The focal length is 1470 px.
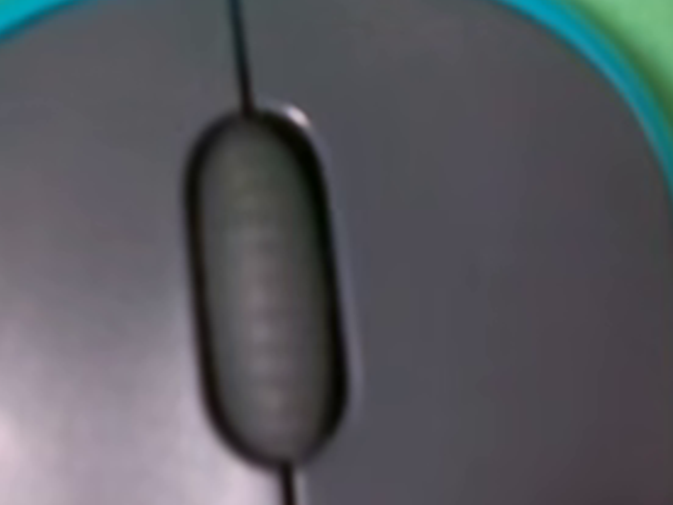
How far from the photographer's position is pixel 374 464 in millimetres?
84

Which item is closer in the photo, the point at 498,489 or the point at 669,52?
the point at 498,489

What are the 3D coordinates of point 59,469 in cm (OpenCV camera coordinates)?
(-1.6, 1.2, 8.2)

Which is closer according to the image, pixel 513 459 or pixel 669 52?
pixel 513 459

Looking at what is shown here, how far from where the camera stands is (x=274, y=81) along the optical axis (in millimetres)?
85

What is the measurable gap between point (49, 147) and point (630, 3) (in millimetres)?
43

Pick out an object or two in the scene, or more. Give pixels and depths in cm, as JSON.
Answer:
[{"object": "mouse", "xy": [274, 428], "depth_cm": 8.3}]

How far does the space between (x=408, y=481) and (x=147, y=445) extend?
15 millimetres

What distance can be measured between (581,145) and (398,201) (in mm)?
12

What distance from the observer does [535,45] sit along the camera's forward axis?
8.9 cm

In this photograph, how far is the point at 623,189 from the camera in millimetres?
89

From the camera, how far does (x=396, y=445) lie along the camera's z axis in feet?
0.276

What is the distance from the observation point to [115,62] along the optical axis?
0.281 ft

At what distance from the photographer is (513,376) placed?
0.085 m

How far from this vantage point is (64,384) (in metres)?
0.083

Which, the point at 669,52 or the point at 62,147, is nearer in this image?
the point at 62,147

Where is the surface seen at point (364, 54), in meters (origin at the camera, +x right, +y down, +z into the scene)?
(0.002, -0.011, 0.086)
